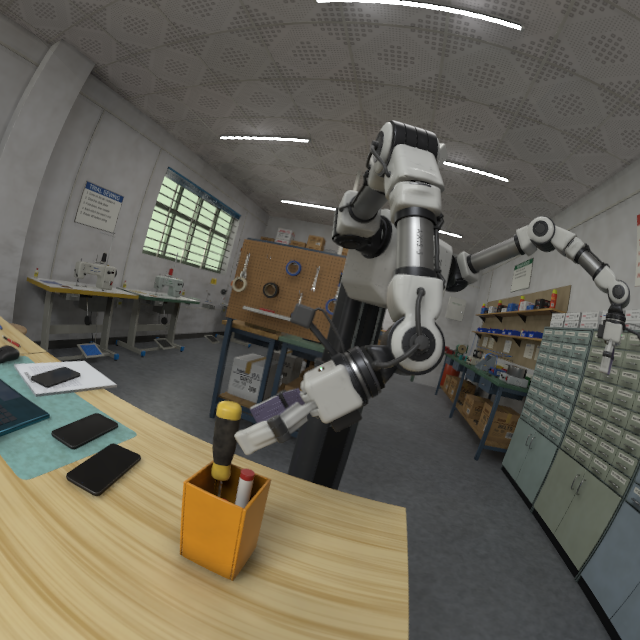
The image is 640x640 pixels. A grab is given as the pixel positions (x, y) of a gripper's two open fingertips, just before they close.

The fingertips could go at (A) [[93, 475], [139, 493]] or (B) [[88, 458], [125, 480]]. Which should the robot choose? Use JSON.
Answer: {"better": "B", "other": "finger_hits_object"}

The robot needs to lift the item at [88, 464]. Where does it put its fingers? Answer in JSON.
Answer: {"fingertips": [[93, 454], [130, 474]]}

